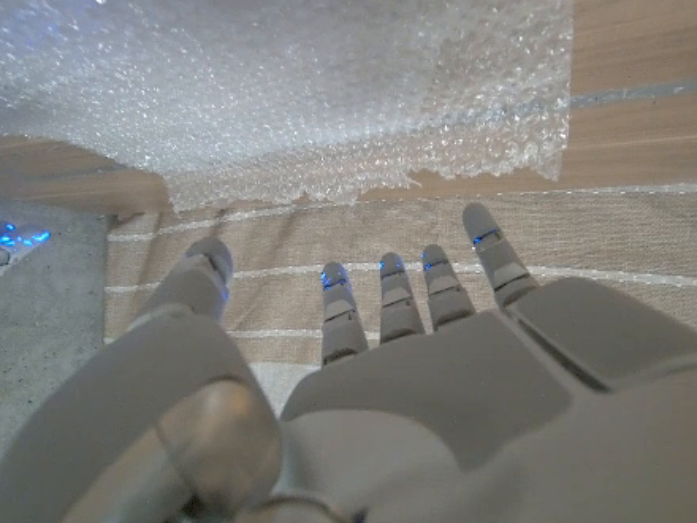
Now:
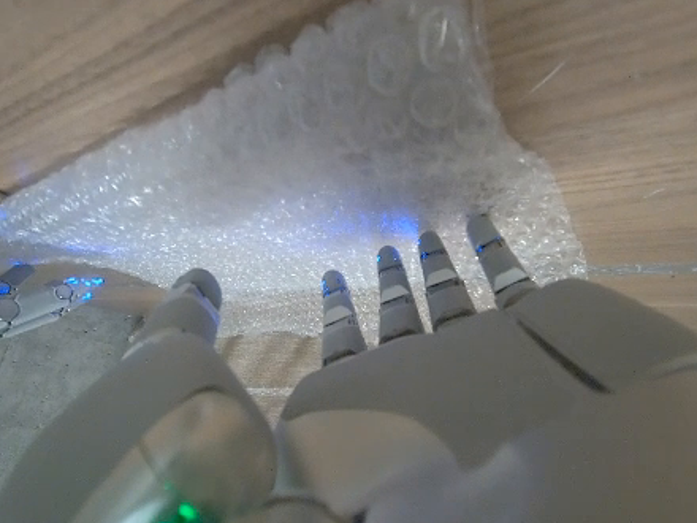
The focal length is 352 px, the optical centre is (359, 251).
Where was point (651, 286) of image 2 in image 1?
[632, 117]
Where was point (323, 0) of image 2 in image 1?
out of view
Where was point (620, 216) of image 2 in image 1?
[619, 17]
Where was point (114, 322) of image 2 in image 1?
[87, 223]
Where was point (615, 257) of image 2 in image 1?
[604, 80]
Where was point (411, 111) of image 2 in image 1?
out of view
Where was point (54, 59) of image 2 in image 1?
out of view
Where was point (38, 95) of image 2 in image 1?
out of view
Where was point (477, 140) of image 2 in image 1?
out of view
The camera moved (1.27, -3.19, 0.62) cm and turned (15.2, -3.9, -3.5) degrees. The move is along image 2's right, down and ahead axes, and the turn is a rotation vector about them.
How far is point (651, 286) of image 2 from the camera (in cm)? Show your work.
In image 1: (632, 117)
Lens distortion: small, but non-square pixels can throw off triangulation
Depth by eye ≈ 25.5 cm
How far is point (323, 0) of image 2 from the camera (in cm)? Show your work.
In image 1: out of view, so can't triangulate
Depth by eye ≈ 8.7 cm
